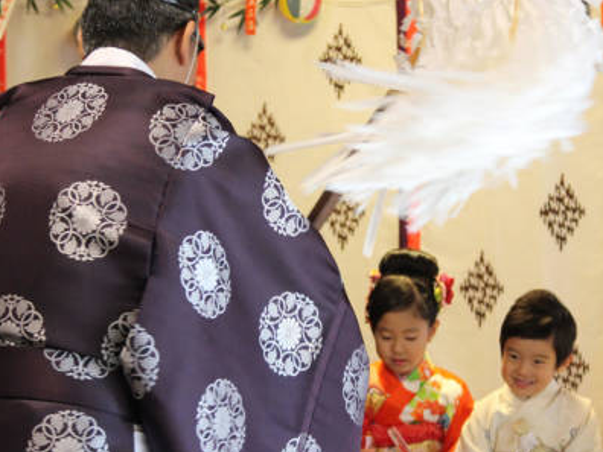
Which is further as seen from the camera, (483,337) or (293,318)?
(483,337)

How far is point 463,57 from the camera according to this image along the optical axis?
1979 mm

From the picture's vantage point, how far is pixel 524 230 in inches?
204

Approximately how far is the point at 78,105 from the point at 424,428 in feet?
8.52

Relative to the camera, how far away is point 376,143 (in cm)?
192

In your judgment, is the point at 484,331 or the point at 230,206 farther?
the point at 484,331

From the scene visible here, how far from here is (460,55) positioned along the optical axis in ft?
6.51

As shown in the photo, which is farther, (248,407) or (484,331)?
(484,331)

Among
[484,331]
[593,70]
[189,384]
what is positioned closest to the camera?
[189,384]

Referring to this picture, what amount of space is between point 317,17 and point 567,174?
51.5 inches

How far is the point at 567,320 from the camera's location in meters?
4.06

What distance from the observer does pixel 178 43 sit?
6.37ft

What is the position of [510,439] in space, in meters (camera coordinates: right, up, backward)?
(0.72, -0.73, -4.02)

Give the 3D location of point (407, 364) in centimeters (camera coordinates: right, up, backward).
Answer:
(38, -49, -415)

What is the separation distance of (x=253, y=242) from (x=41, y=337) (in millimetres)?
352

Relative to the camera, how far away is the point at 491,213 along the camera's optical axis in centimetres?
519

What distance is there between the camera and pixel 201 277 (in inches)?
69.1

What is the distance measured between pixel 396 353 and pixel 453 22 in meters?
2.26

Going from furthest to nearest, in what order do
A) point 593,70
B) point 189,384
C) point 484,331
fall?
point 484,331 → point 593,70 → point 189,384

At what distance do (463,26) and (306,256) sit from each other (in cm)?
50

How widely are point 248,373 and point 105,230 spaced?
0.31m

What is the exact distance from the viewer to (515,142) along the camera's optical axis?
1.91m

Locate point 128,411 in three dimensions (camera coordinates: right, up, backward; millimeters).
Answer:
(-259, -279, -1753)
